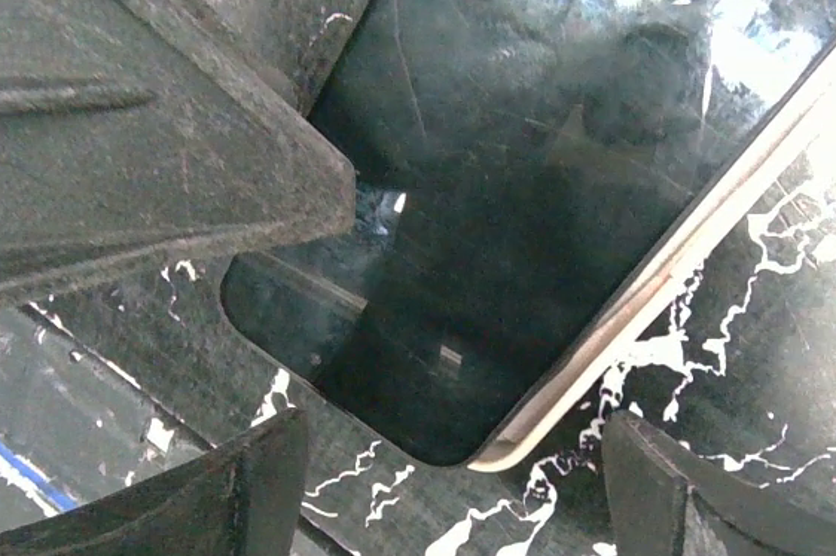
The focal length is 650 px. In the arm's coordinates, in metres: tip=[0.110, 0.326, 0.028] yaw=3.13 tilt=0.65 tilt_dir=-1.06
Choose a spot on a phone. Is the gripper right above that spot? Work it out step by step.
Phone: pixel (567, 141)
Where the gripper would land: (474, 403)
Offset right in the image ≈ 0.021 m
Offset up in the image ≈ 0.062 m
Image right, in the arm's axes = (cos(yaw), sin(yaw)) = (cos(3.13), sin(3.13)) = (-1.000, 0.012)
Image up, in the arm's axes = (-sin(yaw), cos(yaw)) = (-0.012, -1.000)
Move = offset right × image right + offset up × image up = 0.021 × (-1.000, 0.012) + 0.062 × (-0.012, -1.000) = (-0.022, -0.062) m
Goal = tip + move = (0.110, 0.326) + (-0.022, -0.062) = (0.088, 0.264) m
Length of the move = √((-0.022)² + (-0.062)²) = 0.066 m
Lined up (within 0.02 m)? 0.066 ≥ 0.02, so no
